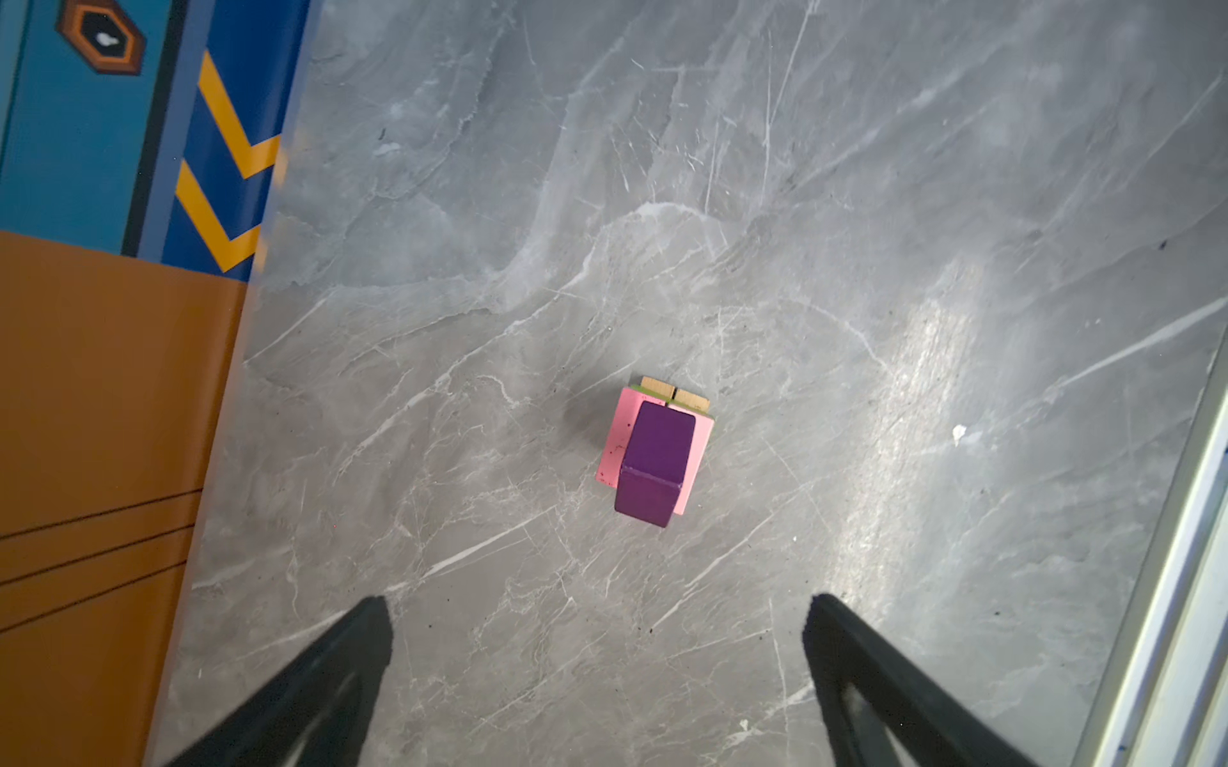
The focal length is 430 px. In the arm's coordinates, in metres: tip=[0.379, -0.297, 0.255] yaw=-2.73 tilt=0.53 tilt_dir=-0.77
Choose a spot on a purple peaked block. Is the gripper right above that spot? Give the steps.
Purple peaked block: pixel (654, 457)
Going straight down, the gripper lands at: (645, 495)
Gap right in the picture ≈ 0.004 m
Gap up in the picture ≈ 0.017 m
Picture right, in the arm's axes = (cos(yaw), sin(yaw)) = (cos(-2.73), sin(-2.73)) = (-0.916, -0.400)
Picture up, in the arm's axes = (-sin(yaw), cos(yaw)) = (0.400, -0.916)
Move = gap right × picture right + gap up × picture up = 0.004 × (-0.916, -0.400) + 0.017 × (0.400, -0.916) = (0.003, -0.017) m
Goal = tip + move = (0.379, -0.297) + (0.003, -0.017) = (0.382, -0.314) m
Length of the move = √(0.003² + (-0.017)²) = 0.017 m
Lined up (within 0.02 m)? 0.017 < 0.02, so yes
